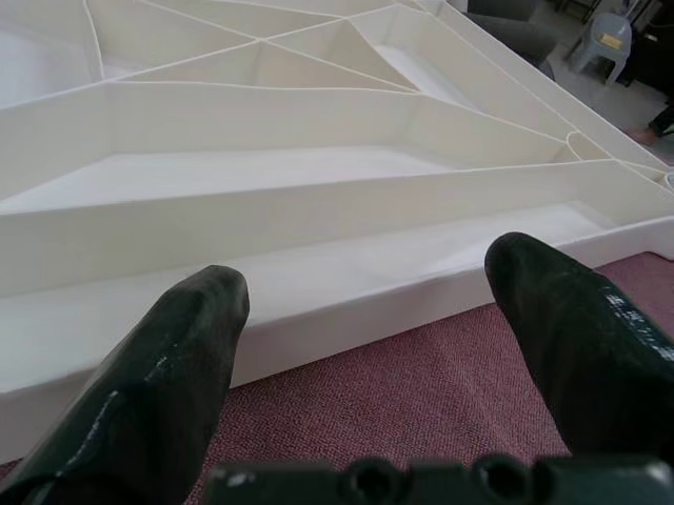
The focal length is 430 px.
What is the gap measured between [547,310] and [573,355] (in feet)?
0.036

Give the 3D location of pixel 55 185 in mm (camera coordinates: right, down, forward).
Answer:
(-90, -20, 135)

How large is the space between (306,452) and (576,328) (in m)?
0.082

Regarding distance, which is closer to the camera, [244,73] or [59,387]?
[59,387]

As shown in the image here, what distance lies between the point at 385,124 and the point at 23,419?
0.182 m

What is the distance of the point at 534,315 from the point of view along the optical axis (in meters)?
0.083

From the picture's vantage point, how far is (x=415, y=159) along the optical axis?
215 mm

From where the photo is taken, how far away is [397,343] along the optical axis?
15.8 cm

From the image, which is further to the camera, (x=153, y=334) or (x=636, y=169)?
(x=636, y=169)

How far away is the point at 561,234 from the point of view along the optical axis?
202mm

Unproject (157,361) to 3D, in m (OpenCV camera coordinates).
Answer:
(-0.027, 0.017, 0.062)

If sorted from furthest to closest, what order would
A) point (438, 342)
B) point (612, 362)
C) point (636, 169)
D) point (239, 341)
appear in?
point (636, 169) > point (438, 342) > point (239, 341) > point (612, 362)

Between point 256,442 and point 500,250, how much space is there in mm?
82

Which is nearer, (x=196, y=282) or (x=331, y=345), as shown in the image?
(x=196, y=282)

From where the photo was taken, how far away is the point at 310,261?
5.69 inches

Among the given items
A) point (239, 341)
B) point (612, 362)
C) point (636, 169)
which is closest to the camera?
point (612, 362)

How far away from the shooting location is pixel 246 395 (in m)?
0.122

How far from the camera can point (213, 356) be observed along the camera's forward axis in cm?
7.5

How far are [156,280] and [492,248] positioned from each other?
91 mm

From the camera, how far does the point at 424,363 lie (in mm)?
156

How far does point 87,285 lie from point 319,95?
0.121 metres

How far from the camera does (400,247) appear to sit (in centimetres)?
16.2

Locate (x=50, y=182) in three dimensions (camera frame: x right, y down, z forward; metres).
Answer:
(-0.092, -0.021, 0.135)
